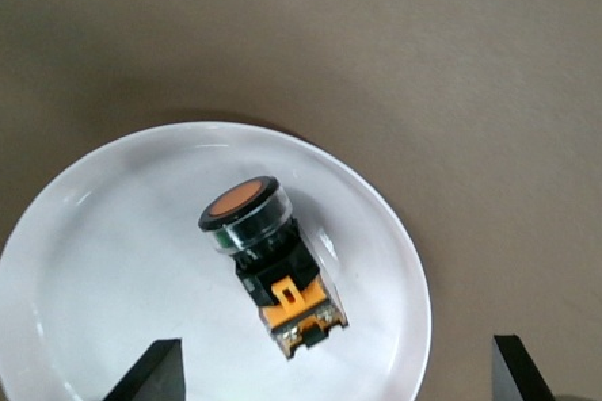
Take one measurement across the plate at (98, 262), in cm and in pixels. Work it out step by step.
Real span ≈ 18.1 cm
Edges: (2, 252), (430, 331)
Span in pixels = √((430 - 2)² + (331 - 252)²) = 435 px
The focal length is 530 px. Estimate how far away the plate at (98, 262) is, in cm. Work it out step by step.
Distance = focal length · real span / span in pixels = 530 · 18.1 / 435 = 22.1 cm
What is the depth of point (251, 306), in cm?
23.9
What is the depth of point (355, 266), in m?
0.237
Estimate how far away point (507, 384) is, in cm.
13.0
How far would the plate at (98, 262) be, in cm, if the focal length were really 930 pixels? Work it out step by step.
Distance = focal length · real span / span in pixels = 930 · 18.1 / 435 = 38.7 cm
